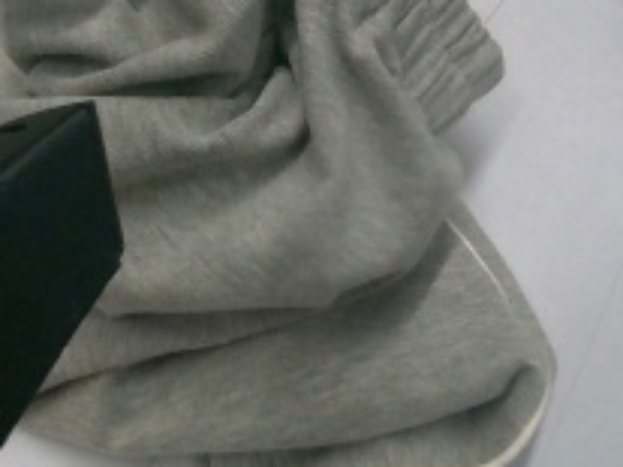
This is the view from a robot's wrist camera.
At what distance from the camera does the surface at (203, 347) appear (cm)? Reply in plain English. The depth of the surface at (203, 347) is 17.6 cm.
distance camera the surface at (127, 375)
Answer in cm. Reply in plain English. In camera coordinates, the surface at (127, 375) has a depth of 17.9 cm.
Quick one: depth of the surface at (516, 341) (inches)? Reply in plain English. The range from the camera to the surface at (516, 341) is 6.6 in.
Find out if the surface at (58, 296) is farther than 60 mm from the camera yes
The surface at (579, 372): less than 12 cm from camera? no
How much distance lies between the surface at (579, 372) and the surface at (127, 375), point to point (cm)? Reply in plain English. The 3D distance between the surface at (579, 372) and the surface at (127, 375) comes to 13.2 cm.
